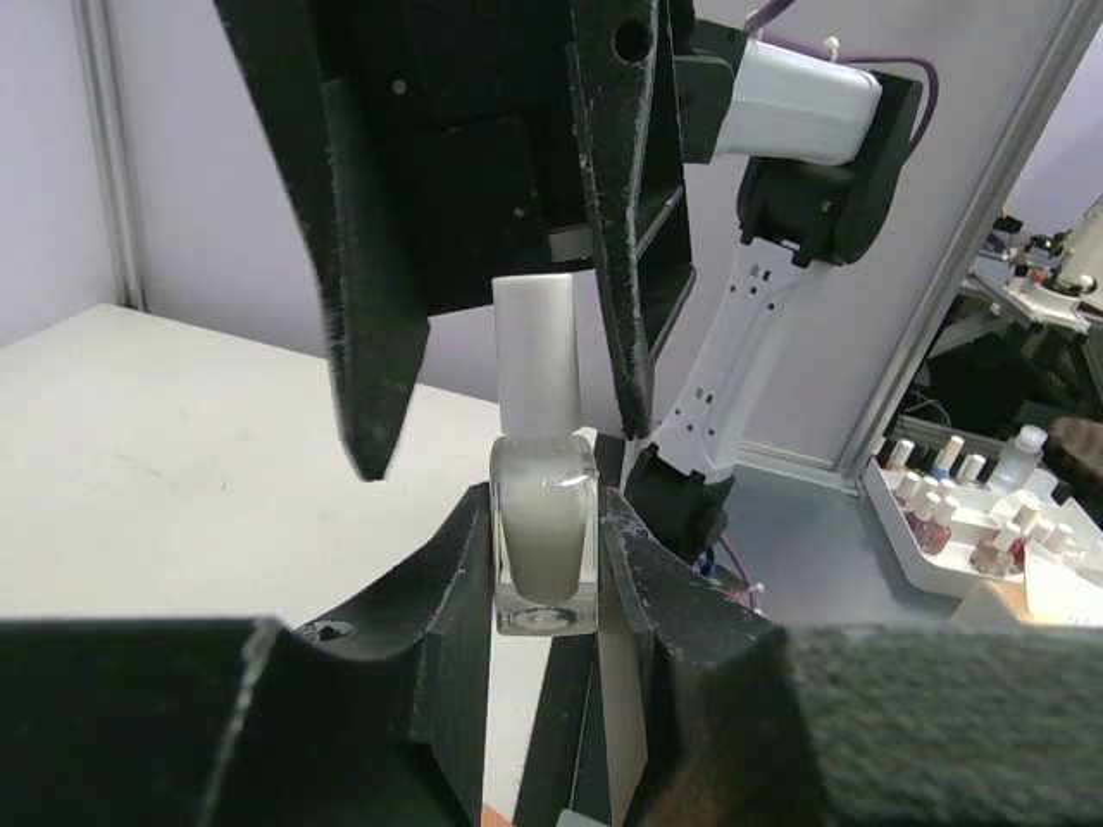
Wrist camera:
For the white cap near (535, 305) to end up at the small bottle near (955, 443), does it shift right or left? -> right
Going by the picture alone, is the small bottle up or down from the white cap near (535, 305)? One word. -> down
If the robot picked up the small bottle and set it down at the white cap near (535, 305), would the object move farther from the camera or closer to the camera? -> closer
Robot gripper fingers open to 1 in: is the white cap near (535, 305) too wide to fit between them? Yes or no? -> no
